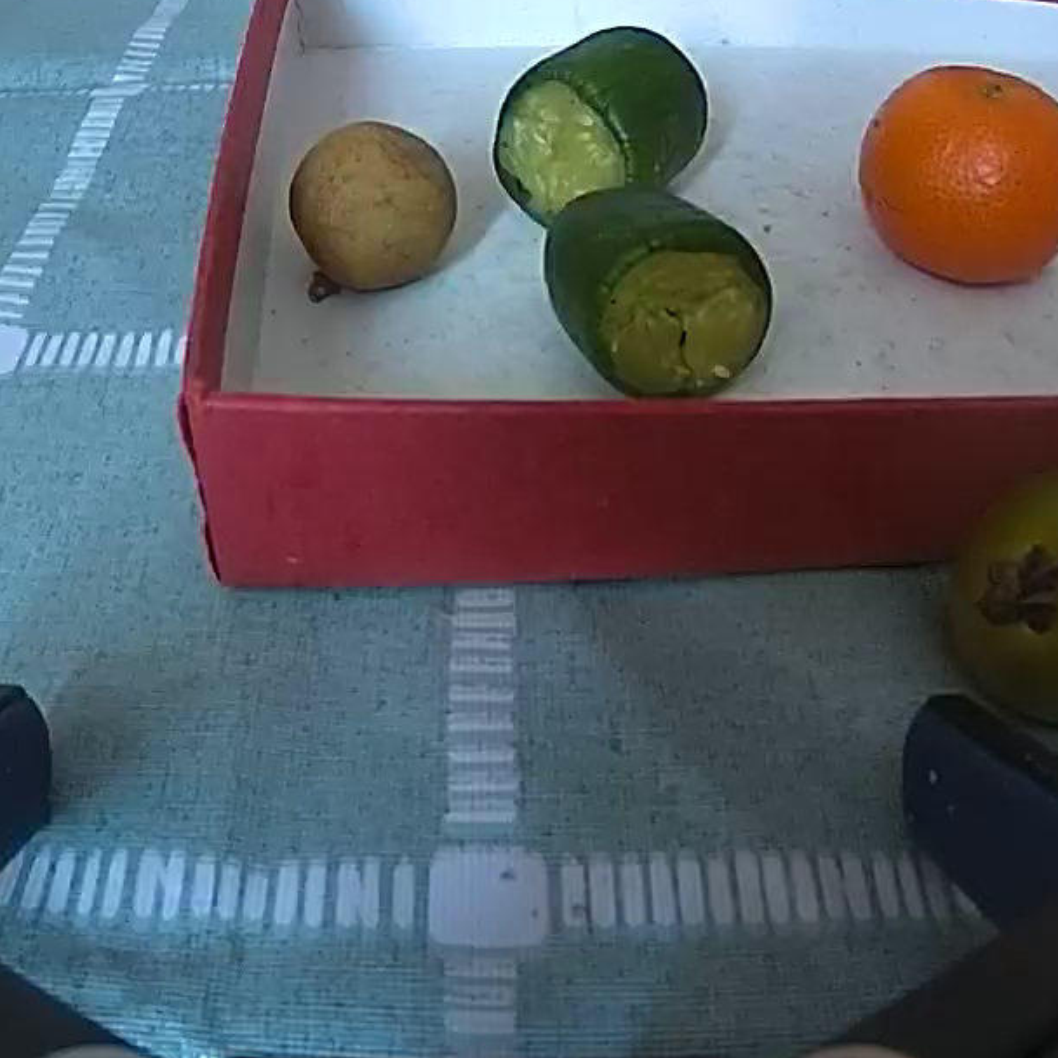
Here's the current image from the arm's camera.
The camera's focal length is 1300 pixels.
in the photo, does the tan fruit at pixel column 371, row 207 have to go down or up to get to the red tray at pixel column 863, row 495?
down
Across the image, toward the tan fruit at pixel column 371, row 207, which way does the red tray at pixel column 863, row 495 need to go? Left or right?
left
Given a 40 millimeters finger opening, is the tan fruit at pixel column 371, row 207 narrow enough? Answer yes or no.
yes
